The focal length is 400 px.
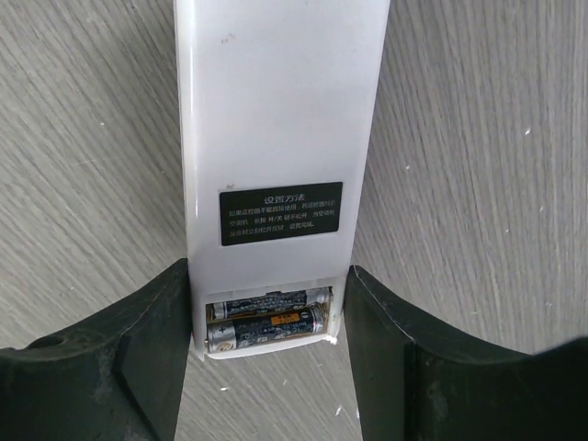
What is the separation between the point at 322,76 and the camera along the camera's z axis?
10.1cm

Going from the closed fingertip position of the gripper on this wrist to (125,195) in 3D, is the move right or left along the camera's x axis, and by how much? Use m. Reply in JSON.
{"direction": "left", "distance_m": 0.053}

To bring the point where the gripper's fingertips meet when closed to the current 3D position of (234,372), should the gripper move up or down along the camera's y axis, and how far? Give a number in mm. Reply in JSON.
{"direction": "down", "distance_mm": 62}

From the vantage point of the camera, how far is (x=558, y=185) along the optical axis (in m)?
0.19

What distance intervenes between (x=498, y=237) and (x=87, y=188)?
0.18 meters

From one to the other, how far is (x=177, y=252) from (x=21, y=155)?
0.06 metres

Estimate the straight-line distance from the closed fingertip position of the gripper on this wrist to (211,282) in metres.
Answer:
0.03

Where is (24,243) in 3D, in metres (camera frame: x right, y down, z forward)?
(-0.101, 0.009, 0.144)

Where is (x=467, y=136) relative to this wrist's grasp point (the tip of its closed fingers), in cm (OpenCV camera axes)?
(7.9, -5.1, 1.3)

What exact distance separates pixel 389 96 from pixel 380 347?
9.3 centimetres

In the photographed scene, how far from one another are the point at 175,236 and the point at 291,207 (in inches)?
2.48

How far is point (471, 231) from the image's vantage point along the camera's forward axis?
7.49 inches

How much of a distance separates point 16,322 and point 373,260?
6.21 inches

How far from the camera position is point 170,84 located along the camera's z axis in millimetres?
127

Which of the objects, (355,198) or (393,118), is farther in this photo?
(393,118)

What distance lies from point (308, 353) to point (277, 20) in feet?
0.54

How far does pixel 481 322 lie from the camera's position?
0.749ft

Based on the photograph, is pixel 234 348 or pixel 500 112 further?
pixel 500 112

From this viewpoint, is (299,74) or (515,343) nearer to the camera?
(299,74)

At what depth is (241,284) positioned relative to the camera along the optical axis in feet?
0.40

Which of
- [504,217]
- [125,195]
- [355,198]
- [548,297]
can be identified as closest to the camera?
[355,198]

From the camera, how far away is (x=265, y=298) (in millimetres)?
127

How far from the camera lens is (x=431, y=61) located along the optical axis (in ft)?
0.47

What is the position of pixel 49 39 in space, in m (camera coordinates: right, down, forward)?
(-0.072, -0.053, 0.114)

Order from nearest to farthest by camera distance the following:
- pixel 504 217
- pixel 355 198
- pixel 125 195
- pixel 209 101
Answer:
pixel 209 101
pixel 355 198
pixel 125 195
pixel 504 217

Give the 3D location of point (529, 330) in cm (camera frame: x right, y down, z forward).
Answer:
(14.1, 6.6, 24.2)

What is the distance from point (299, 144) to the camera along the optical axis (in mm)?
108
